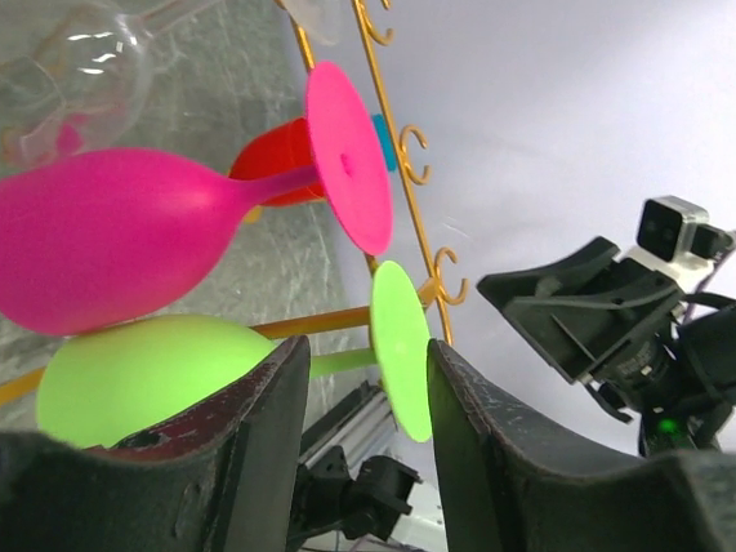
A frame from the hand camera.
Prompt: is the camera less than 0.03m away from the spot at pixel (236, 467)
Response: No

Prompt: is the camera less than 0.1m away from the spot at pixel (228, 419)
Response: Yes

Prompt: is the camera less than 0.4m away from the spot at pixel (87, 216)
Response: Yes

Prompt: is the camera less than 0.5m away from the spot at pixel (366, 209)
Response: Yes

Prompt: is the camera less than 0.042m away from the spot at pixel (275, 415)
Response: No

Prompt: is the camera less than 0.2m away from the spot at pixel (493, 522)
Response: Yes

